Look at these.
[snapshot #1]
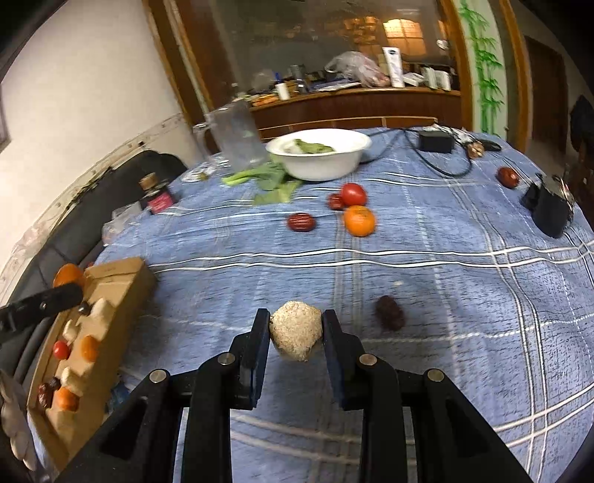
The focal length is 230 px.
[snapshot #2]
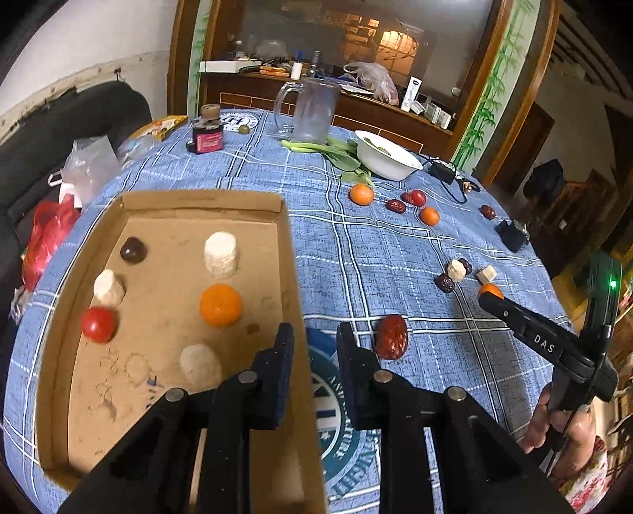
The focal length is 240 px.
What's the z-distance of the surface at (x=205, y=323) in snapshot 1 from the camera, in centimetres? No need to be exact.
The depth of the surface at (x=205, y=323) in snapshot 1 is 19 centimetres.
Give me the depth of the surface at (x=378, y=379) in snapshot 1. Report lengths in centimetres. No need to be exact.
The camera sees the surface at (x=378, y=379) in snapshot 1 at a depth of 6 centimetres.
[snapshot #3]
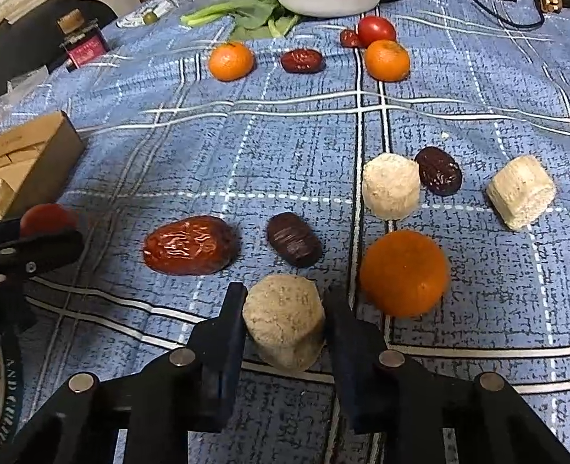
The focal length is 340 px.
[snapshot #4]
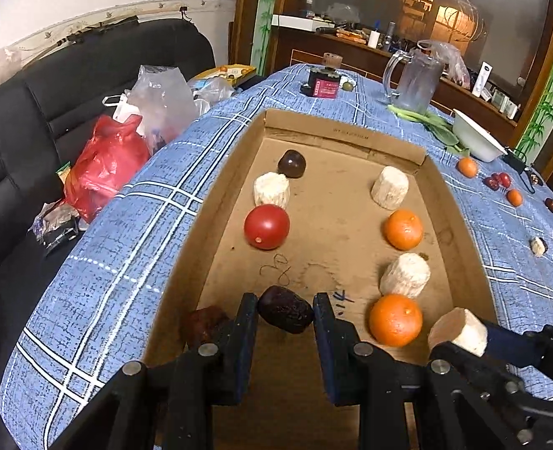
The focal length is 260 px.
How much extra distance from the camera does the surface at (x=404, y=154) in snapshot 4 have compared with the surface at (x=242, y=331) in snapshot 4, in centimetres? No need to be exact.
The depth gap between the surface at (x=242, y=331) in snapshot 4 and the farther surface at (x=404, y=154) in snapshot 4 is 18 centimetres.
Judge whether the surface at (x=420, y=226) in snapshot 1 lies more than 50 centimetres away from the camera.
No
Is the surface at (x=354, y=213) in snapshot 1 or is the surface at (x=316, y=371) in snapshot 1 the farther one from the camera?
Of the surface at (x=354, y=213) in snapshot 1 and the surface at (x=316, y=371) in snapshot 1, the more remote from the camera is the surface at (x=354, y=213) in snapshot 1.
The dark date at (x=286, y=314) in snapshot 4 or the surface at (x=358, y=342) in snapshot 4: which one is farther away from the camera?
Between the surface at (x=358, y=342) in snapshot 4 and the dark date at (x=286, y=314) in snapshot 4, the one that lies farther from the camera is the dark date at (x=286, y=314) in snapshot 4.
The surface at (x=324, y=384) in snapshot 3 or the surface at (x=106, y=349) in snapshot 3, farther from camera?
Depth comparison of the surface at (x=324, y=384) in snapshot 3 and the surface at (x=106, y=349) in snapshot 3: the farther is the surface at (x=106, y=349) in snapshot 3.
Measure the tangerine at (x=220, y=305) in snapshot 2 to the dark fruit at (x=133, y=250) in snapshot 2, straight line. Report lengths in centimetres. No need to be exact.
Between the tangerine at (x=220, y=305) in snapshot 2 and the dark fruit at (x=133, y=250) in snapshot 2, the distance is 12 centimetres.
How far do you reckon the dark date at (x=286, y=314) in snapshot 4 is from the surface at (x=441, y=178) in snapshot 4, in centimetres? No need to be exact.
The dark date at (x=286, y=314) in snapshot 4 and the surface at (x=441, y=178) in snapshot 4 are 22 centimetres apart.
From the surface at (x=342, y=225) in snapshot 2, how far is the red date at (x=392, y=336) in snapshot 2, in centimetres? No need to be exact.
The estimated distance from the red date at (x=392, y=336) in snapshot 2 to the surface at (x=342, y=225) in snapshot 2 is 16 centimetres.
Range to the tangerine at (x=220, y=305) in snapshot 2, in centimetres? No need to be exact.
The distance between the lens and the tangerine at (x=220, y=305) in snapshot 2 is 17 centimetres.
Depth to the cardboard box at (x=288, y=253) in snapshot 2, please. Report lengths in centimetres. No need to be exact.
The z-distance from the camera to the cardboard box at (x=288, y=253) in snapshot 2 is 22 centimetres.
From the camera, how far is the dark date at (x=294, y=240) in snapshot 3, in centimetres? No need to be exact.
The distance from the camera to the dark date at (x=294, y=240) in snapshot 3 is 14 centimetres.
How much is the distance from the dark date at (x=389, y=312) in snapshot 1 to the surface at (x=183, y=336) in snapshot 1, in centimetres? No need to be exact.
Straight-line distance, the dark date at (x=389, y=312) in snapshot 1 to the surface at (x=183, y=336) in snapshot 1: 18 centimetres.
